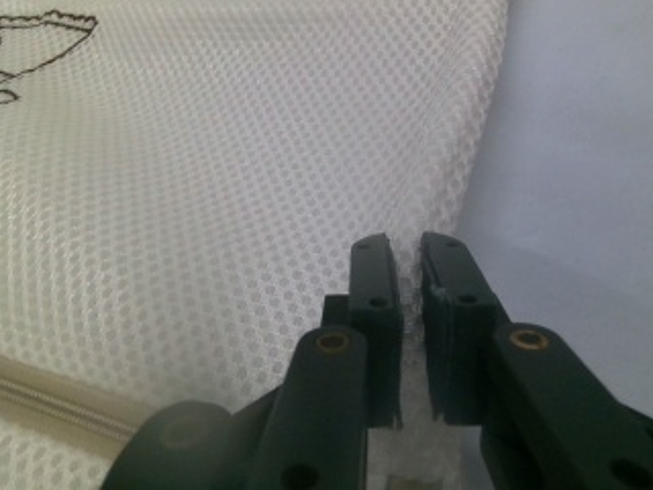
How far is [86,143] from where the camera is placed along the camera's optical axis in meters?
0.180

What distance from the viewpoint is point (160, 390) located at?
108mm

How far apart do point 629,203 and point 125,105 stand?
0.186m

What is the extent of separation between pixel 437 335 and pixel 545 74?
0.117 meters

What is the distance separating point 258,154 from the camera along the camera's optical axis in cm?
15.6

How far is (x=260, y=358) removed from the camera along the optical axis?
0.105 m

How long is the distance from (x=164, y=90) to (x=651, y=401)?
19.3 cm

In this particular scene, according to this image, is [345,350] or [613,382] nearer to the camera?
[345,350]

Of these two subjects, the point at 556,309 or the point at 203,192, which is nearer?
the point at 556,309

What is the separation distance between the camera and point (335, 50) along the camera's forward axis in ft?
0.549

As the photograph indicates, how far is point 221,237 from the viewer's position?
0.449 feet

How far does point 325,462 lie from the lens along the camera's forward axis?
0.161 feet

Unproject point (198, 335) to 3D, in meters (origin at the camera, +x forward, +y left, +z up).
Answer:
(0.114, 0.032, -0.023)

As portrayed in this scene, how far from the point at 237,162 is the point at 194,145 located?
0.022 meters

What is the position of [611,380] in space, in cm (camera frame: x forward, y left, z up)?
(10.4, -7.1, -3.4)

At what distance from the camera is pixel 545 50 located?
0.152 meters

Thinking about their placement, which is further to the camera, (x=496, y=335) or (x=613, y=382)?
(x=613, y=382)

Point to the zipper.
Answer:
(27, 393)
